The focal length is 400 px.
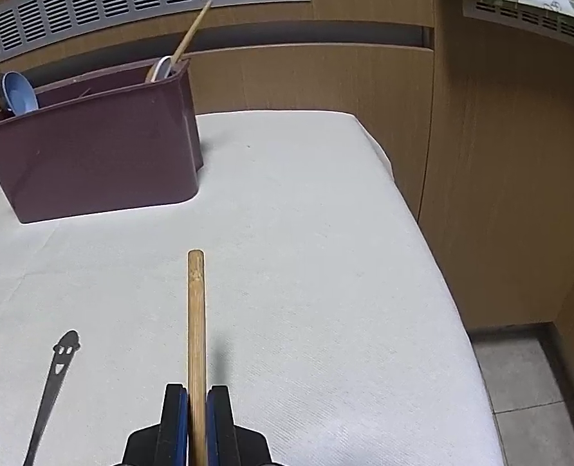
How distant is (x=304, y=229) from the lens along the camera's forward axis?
28.2 cm

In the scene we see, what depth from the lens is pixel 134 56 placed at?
1.421ft

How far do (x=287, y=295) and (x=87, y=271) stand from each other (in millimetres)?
142

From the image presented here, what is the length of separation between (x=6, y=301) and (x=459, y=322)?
0.301 metres

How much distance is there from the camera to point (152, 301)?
0.226 metres

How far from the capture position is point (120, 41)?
1.357 ft

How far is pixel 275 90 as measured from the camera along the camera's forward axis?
1.539ft

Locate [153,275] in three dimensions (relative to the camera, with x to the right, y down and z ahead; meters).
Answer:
(-0.086, 0.027, 0.245)

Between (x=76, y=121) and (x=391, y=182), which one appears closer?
(x=76, y=121)

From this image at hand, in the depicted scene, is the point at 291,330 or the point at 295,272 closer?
the point at 291,330

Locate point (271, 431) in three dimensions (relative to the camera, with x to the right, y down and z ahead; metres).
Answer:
(-0.004, 0.087, 0.160)

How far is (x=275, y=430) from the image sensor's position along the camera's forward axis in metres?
0.160

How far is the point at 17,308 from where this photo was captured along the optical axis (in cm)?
22.1

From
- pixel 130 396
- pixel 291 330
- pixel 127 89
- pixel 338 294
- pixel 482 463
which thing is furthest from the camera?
pixel 127 89

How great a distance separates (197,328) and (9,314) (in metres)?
0.172

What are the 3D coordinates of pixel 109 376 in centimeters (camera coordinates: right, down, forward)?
(-9.1, 7.4, 18.1)

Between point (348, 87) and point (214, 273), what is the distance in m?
0.330

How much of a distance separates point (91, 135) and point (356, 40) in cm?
33.4

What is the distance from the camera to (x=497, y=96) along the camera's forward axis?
472 mm

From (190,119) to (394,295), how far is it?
209 mm

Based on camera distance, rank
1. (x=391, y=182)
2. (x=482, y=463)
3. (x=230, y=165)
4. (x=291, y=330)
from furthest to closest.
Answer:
(x=230, y=165) → (x=391, y=182) → (x=291, y=330) → (x=482, y=463)

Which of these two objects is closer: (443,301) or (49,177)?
(443,301)

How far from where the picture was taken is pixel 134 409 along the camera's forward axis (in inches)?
6.52
